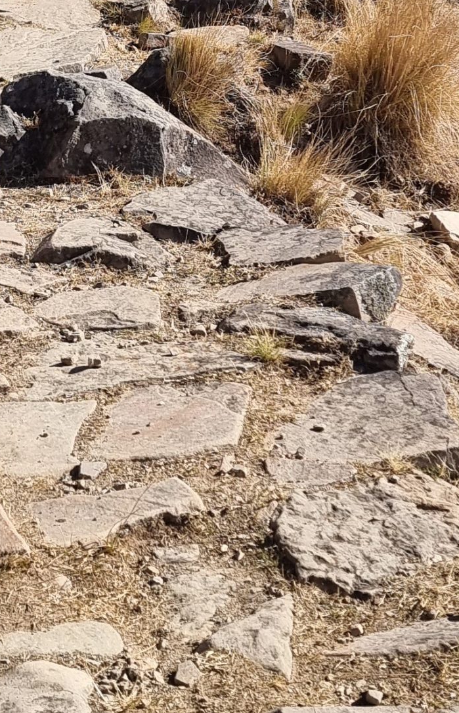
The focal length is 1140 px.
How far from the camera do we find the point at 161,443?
9.01ft

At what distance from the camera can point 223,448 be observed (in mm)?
2752

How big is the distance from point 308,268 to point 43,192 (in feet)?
3.69

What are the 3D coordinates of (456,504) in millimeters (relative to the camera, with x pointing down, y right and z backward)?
(341, 524, -2668)

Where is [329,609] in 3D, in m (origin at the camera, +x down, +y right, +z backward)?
(0.51, 0.20, -2.33)

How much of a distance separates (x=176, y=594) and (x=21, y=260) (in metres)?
1.65

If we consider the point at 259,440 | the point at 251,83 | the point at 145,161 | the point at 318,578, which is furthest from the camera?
the point at 251,83

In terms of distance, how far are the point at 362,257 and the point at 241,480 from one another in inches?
65.4

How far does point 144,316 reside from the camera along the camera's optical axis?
3.36m

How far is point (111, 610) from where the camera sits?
2217mm

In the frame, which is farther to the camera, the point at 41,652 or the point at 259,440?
the point at 259,440

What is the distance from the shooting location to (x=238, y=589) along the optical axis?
2.34 metres

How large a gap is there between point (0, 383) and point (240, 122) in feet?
7.73

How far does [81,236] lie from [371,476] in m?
1.51

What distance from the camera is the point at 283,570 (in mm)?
2407

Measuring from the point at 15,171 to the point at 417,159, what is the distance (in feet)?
5.92

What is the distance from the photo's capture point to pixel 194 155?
448cm

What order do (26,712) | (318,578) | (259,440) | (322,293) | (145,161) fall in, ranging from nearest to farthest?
(26,712), (318,578), (259,440), (322,293), (145,161)

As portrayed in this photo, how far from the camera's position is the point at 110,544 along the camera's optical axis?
239 cm

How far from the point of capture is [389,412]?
2950mm

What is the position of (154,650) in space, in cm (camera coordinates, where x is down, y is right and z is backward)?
(55, -14, -214)

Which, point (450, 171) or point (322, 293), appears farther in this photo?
point (450, 171)

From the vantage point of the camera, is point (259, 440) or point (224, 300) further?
point (224, 300)
